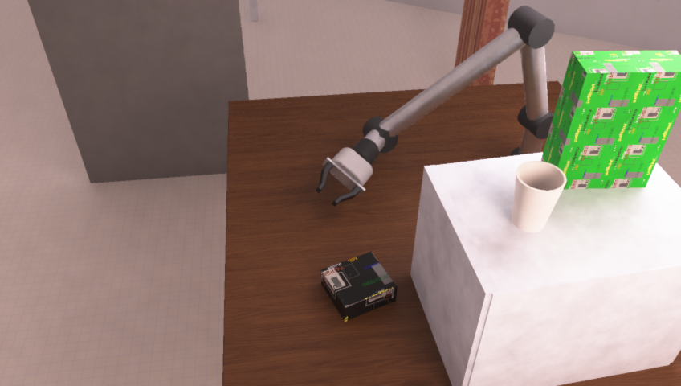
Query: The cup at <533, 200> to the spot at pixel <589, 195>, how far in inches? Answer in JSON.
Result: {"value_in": 6.5}
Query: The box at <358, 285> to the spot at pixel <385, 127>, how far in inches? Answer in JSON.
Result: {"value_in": 16.3}
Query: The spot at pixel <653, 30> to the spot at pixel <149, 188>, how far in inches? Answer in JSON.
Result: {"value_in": 105.2}
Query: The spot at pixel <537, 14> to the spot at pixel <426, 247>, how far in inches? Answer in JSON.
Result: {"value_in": 19.1}
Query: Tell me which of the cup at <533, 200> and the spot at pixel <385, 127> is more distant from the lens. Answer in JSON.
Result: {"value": "spot at pixel <385, 127>"}
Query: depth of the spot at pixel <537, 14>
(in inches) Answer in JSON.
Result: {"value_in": 43.9}
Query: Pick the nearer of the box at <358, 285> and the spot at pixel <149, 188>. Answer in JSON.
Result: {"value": "box at <358, 285>"}
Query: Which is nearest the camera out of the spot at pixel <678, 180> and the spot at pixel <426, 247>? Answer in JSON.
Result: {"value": "spot at pixel <426, 247>"}
